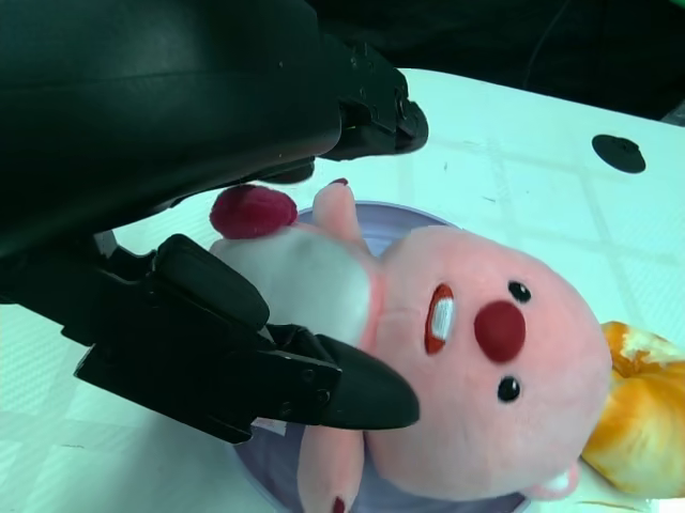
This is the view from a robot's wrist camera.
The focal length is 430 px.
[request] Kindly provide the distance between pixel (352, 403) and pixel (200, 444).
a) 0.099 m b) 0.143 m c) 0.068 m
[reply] b) 0.143 m
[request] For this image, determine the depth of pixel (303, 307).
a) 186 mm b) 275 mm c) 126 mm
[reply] c) 126 mm
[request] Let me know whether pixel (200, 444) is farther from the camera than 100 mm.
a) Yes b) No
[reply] a) Yes
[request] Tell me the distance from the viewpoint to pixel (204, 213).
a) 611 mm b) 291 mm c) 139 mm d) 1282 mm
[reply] b) 291 mm
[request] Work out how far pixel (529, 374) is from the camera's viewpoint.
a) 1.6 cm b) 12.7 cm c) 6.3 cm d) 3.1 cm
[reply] b) 12.7 cm
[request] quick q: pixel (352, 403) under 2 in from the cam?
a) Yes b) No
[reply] b) No
